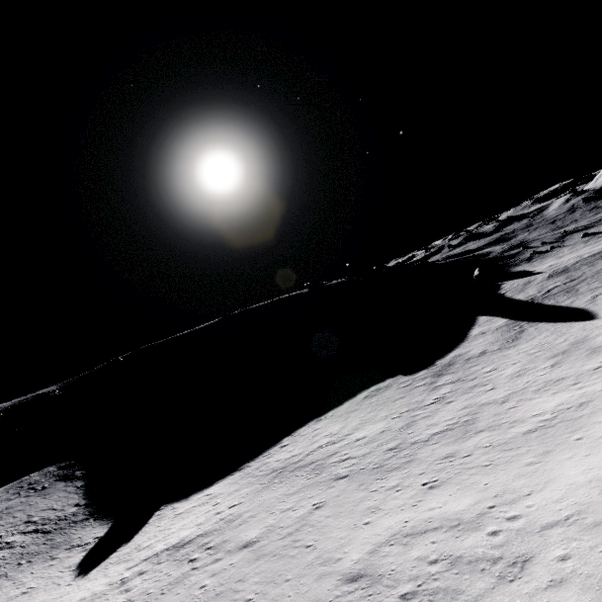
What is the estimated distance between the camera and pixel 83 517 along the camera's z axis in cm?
3463

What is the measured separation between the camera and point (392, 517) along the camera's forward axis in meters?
14.0

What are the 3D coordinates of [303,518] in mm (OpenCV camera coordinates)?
(164, 12009, 17149)

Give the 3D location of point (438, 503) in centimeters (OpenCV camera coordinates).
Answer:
(598, 886, 1355)

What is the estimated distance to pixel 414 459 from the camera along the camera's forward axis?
18406 millimetres

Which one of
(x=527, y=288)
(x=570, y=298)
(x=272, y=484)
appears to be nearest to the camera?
(x=272, y=484)

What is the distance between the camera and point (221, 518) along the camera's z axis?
75.0ft

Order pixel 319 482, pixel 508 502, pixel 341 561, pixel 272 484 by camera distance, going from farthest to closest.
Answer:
pixel 272 484 > pixel 319 482 > pixel 341 561 > pixel 508 502

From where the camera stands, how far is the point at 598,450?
40.5 ft

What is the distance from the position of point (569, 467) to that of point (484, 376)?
54.1 feet

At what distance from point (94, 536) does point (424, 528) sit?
3395 cm

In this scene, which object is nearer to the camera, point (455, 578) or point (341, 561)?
point (455, 578)

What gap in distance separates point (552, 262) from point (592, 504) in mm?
62770

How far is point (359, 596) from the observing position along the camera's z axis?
10.6 meters

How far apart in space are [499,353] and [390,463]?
19906mm

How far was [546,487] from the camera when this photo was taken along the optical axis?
11.7 metres

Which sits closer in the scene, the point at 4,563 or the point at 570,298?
the point at 4,563

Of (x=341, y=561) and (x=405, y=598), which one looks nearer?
(x=405, y=598)

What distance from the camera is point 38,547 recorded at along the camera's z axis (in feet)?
101

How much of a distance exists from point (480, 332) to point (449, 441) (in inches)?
1074

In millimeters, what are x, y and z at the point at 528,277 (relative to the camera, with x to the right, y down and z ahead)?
(38323, -3830, 53219)

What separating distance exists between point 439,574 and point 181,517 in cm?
2524

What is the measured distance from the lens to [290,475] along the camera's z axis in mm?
24495
